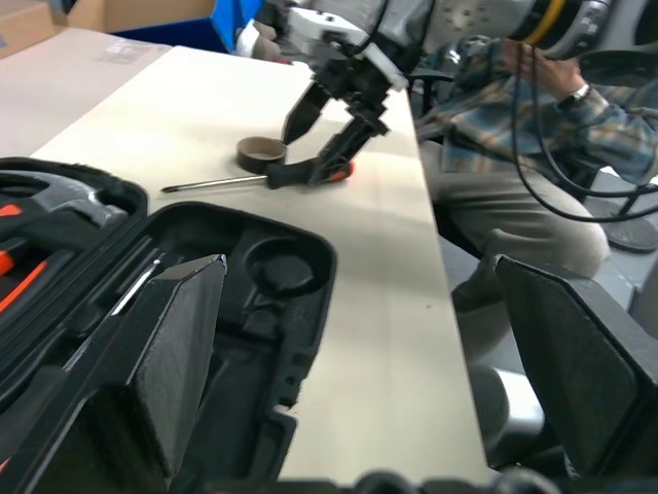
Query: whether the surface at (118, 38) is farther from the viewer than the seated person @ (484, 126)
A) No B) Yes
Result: A
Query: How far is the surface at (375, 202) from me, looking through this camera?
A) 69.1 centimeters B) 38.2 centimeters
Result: B
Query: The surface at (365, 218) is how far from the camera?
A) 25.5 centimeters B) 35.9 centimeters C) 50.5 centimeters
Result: B
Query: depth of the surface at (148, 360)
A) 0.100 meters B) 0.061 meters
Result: B
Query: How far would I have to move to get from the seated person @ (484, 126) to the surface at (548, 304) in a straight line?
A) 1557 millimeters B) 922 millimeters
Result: B
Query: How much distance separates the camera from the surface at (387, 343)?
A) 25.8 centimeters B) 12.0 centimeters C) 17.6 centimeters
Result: A
